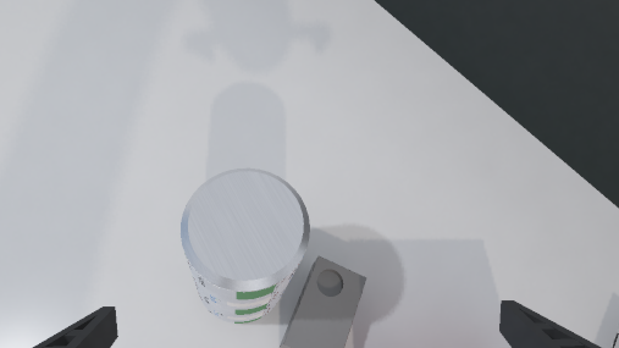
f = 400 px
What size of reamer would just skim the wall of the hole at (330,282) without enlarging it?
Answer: about 1.9 cm
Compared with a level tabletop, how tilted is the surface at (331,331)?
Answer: about 0 deg
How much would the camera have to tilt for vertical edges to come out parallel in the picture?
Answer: about 61 deg
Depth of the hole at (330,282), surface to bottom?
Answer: about 0.6 cm
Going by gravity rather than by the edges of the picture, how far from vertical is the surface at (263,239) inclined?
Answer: about 90 deg
